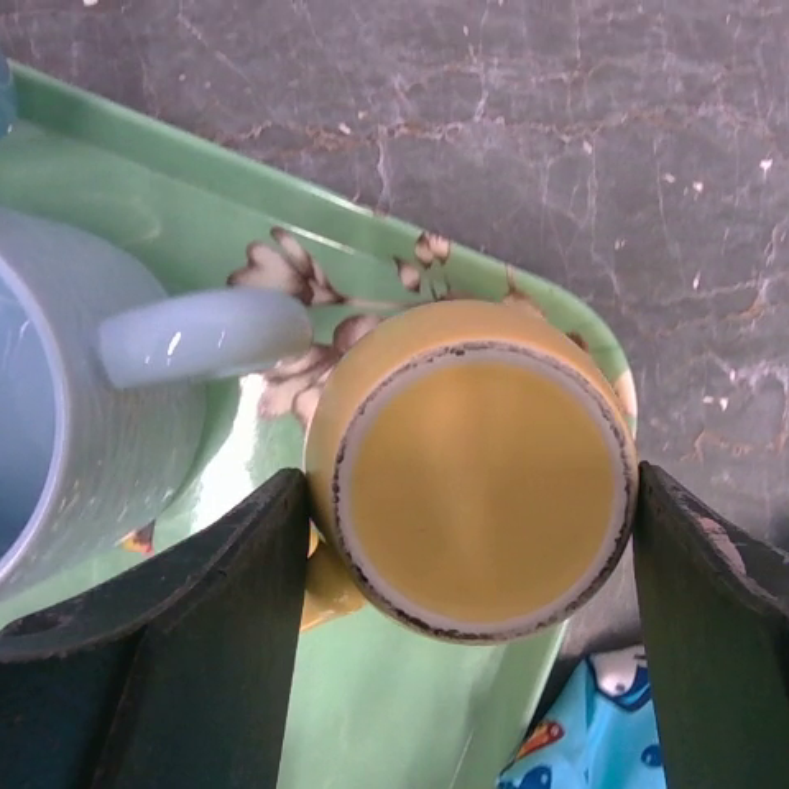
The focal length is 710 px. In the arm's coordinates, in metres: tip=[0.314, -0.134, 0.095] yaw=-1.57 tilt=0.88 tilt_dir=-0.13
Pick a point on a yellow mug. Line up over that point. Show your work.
Yellow mug: pixel (472, 461)
Where the gripper would land: (471, 485)
Offset right in the image ≈ -0.005 m
Offset up in the image ≈ 0.008 m
Image right, in the arm's axes = (cos(yaw), sin(yaw)) = (cos(-1.57), sin(-1.57)) = (0.001, -1.000)
Image up, in the arm's axes = (-sin(yaw), cos(yaw)) = (1.000, 0.001)
Move = offset right × image right + offset up × image up = -0.005 × (0.001, -1.000) + 0.008 × (1.000, 0.001) = (0.008, 0.005) m
Target = tip + move = (0.314, -0.134) + (0.008, 0.005) = (0.322, -0.129) m
Length of the move = √(0.008² + 0.005²) = 0.009 m
Lined up before moving (within 0.02 m)? 0.009 < 0.02, so yes
